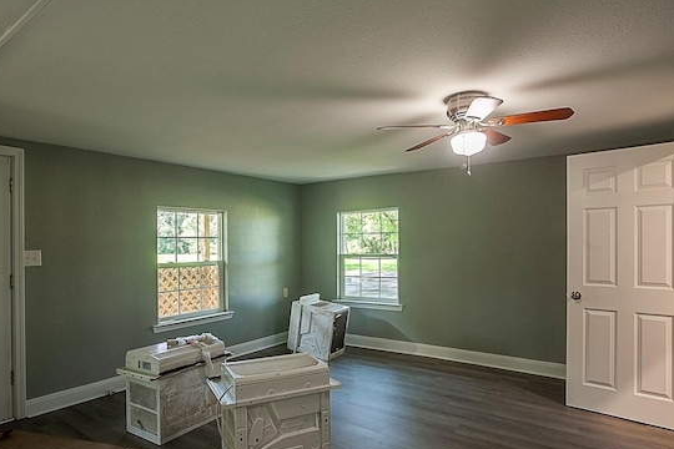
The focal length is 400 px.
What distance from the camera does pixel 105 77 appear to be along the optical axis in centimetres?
203

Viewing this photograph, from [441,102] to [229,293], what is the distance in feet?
11.5

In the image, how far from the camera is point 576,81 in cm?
223

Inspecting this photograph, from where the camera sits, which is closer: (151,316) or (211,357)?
(211,357)

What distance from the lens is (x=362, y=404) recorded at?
11.4ft

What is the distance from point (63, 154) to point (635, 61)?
13.6ft

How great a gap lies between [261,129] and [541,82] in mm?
1869

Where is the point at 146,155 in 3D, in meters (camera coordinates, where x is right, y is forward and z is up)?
(-1.88, 3.87, 0.68)

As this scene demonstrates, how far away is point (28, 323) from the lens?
3.19 metres

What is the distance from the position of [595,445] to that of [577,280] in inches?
49.8

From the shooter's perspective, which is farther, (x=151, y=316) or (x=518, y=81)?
(x=151, y=316)

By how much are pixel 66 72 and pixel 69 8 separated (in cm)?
66

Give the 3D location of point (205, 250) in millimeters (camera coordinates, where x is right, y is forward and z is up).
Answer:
(-1599, 4753, -312)

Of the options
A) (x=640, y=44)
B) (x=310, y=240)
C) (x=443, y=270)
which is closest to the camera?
(x=640, y=44)

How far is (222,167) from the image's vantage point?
181 inches

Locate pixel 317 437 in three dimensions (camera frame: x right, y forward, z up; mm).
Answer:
(-128, 2552, -1385)

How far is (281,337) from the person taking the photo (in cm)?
559

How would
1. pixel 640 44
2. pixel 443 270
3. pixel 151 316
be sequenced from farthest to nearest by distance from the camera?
pixel 443 270 → pixel 151 316 → pixel 640 44

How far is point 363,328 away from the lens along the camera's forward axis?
538 cm

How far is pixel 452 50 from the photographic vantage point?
1.83 metres

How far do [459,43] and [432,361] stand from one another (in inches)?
152

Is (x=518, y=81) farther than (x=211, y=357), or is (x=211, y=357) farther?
(x=211, y=357)

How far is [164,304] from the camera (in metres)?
4.25
